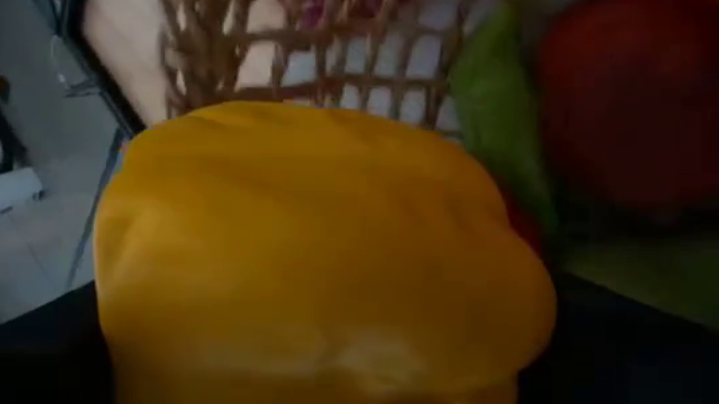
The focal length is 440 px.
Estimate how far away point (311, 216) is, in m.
0.067
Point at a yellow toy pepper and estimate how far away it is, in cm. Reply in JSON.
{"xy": [325, 290], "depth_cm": 6.2}
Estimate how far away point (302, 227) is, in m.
0.065
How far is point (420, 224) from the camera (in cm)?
6.9
